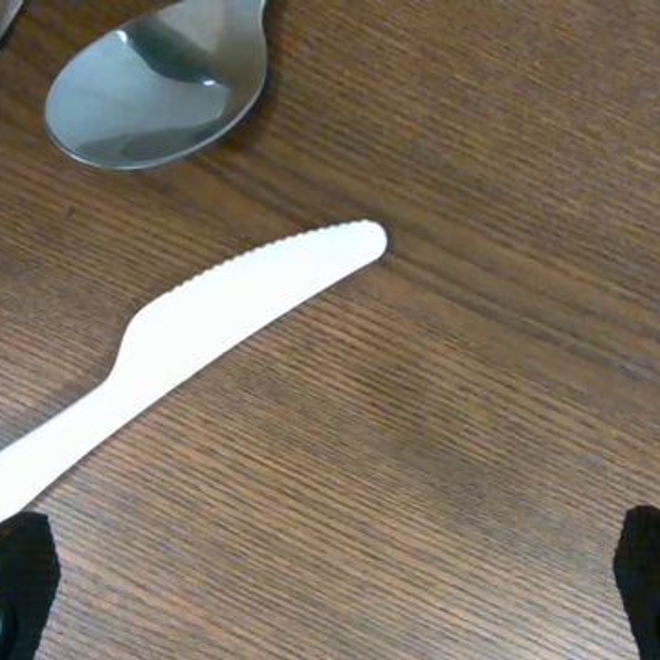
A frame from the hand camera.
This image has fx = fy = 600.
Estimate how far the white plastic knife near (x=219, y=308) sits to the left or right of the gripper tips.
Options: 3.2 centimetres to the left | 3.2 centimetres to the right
3.2 centimetres to the left
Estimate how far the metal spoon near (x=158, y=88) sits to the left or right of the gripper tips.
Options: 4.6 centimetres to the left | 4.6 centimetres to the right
4.6 centimetres to the left
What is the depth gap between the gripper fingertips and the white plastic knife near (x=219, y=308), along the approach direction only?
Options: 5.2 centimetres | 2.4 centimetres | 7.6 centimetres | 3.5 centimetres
7.6 centimetres
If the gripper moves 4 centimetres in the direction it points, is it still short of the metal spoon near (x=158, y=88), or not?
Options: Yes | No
Yes
